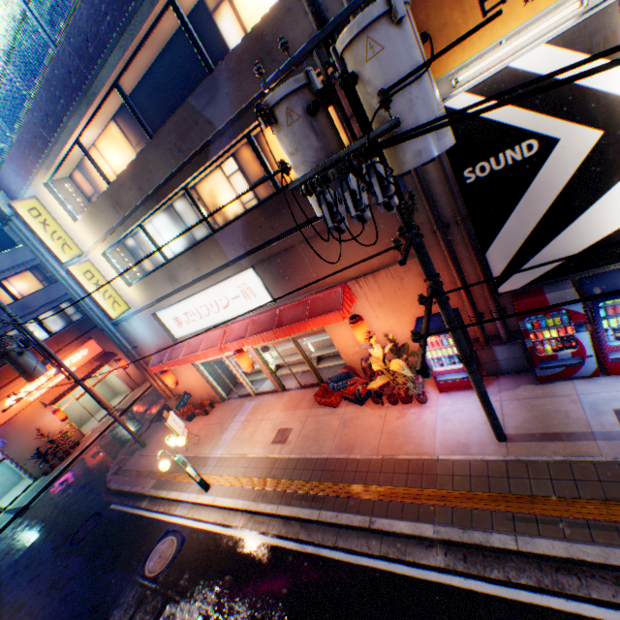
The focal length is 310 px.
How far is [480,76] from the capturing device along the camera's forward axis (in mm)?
5566

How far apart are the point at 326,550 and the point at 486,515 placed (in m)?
3.50

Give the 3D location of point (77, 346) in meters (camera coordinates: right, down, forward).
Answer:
(-17.19, 2.68, 22.88)

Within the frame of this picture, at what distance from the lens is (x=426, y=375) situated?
3.78 metres

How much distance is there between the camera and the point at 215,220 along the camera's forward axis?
10703 millimetres

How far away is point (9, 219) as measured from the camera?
41.6 ft

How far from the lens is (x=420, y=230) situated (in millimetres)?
7387

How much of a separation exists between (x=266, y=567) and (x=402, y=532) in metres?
3.46

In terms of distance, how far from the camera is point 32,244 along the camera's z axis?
13359 millimetres

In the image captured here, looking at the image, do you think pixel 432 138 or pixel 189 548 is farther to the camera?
pixel 189 548

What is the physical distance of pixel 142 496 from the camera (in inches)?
487

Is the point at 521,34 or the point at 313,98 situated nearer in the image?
the point at 313,98

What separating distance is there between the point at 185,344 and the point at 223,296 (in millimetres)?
3180

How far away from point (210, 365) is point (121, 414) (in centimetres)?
1200

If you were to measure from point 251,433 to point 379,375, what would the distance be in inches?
226

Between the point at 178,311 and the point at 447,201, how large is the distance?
35.2ft

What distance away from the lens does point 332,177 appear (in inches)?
116

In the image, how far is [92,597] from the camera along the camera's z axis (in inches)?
367

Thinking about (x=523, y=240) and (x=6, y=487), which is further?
(x=6, y=487)

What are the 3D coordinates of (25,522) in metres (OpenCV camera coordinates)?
(-14.48, 10.83, 15.79)

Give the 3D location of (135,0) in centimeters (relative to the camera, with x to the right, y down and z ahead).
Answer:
(-394, -697, 698)

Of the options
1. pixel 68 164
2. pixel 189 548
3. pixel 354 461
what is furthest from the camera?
pixel 68 164

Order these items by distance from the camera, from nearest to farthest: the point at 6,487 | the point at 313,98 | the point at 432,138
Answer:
the point at 432,138
the point at 313,98
the point at 6,487
